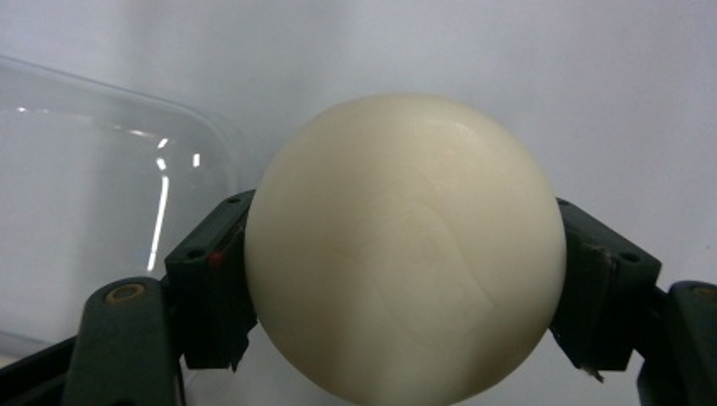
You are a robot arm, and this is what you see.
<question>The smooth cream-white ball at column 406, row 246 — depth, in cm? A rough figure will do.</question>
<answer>6 centimetres.</answer>
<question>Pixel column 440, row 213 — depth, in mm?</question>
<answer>64 millimetres.</answer>
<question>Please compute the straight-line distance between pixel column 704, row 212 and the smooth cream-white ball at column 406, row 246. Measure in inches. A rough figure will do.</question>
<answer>5 inches.</answer>
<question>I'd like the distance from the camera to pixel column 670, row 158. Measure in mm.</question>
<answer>126 millimetres.</answer>
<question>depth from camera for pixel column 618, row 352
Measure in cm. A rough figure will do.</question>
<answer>7 centimetres.</answer>
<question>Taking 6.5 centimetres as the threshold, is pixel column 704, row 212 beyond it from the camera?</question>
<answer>Yes.</answer>
